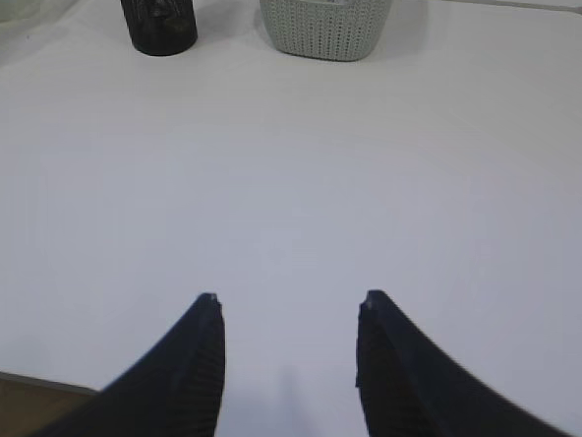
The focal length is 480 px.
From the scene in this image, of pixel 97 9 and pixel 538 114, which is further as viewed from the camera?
pixel 97 9

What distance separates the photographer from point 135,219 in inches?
16.51

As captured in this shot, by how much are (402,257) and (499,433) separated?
33.7cm

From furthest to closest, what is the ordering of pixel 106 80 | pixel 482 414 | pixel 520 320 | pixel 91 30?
pixel 91 30, pixel 106 80, pixel 520 320, pixel 482 414

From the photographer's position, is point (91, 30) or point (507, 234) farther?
point (91, 30)

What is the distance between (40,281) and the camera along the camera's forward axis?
1.257ft

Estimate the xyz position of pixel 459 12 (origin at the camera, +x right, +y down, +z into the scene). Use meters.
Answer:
(0.220, -0.269, 0.625)

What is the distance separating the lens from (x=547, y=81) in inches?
21.16

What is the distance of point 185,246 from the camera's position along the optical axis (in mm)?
402

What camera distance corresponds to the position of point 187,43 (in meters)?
0.59

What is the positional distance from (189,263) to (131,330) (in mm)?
66

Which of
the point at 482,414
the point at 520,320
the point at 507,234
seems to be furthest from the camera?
the point at 507,234

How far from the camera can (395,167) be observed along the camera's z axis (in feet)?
1.50

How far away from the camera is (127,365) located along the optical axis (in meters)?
0.34

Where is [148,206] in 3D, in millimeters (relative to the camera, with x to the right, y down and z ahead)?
(-126, -11, 428)

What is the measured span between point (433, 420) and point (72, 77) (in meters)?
0.57

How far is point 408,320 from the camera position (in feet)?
0.32

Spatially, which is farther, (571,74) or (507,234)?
(571,74)

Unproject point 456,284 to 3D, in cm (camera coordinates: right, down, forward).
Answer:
(12.9, 5.2, 37.9)

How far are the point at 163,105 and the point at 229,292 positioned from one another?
24.0 centimetres

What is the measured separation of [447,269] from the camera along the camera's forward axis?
0.39 metres

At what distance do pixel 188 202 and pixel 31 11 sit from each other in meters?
0.40

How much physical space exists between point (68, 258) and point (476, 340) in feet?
1.06
